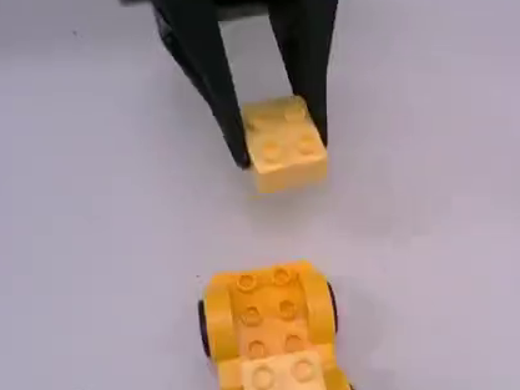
Query: To pick up the yellow block at (x=283, y=136), how wide is it across?
Result: 32mm
